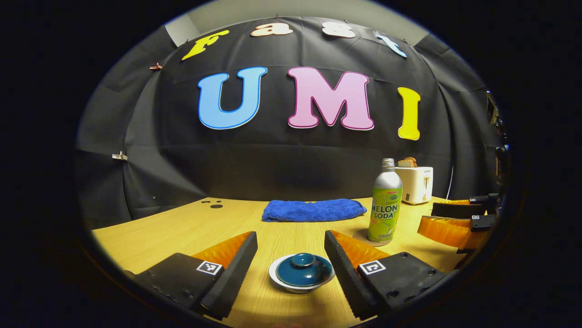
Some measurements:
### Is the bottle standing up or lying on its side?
The bottle is standing upright.

### What's the additional depth of the blue towel at pixel 313,210 compared with the point at pixel 301,274?
31.2 centimeters

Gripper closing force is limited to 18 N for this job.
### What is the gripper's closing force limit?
18 N

### The point at 255,264 vs the table at pixel 182,228: is the first one nearer the camera? Answer yes or no.
yes

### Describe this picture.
A fisheye view shows a gripper over a light wooden table with a small lidded dish, a blue cloth, a green bottle and a white toaster, in front of a black backdrop with colourful letters.

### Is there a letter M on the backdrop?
Yes, there is a letter M on the backdrop.

